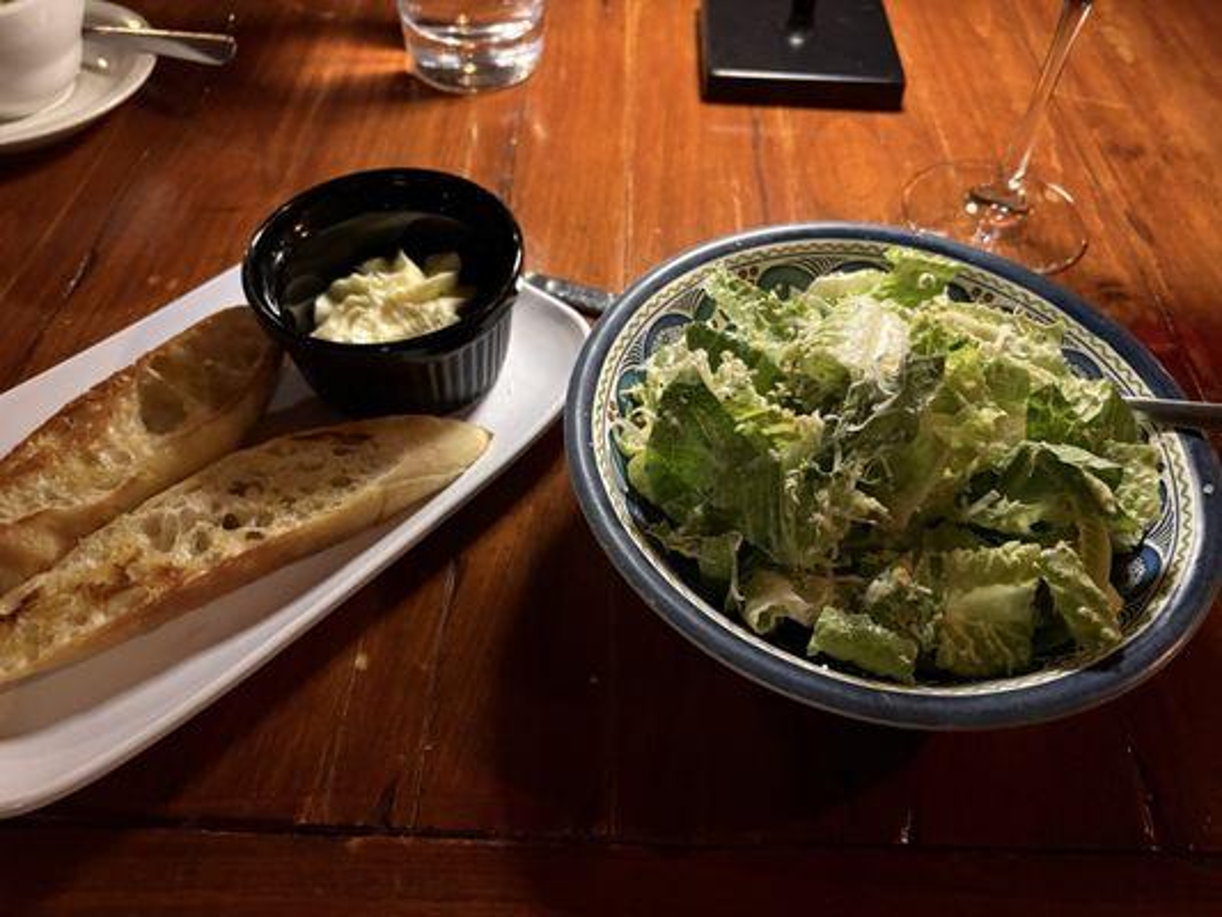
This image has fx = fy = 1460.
Query: What's the physical length of the whipped butter?
(A) 9.6 cm (B) 4.7 cm (C) 1.1 cm (D) 2.3 cm
Result: (B) 4.7 cm
Query: Any idea how wide the black ramekin is?
(A) 17.0 cm (B) 8.2 cm (C) 4.0 cm
Result: (B) 8.2 cm
Query: Estimate the actual length of the wine glass base at <996, 223>.
(A) 7.1 cm (B) 4.3 cm
Result: (A) 7.1 cm
Query: Checking: how far is the whipped butter at <390, 301> from the romaine lettuce leaf at <989, 610>?
(A) 10.6 cm (B) 19.4 cm
Result: (B) 19.4 cm
Query: camera to the whipped butter distance pls
(A) 134.1 cm (B) 24.6 cm (C) 43.3 cm (D) 76.2 cm
Result: (C) 43.3 cm
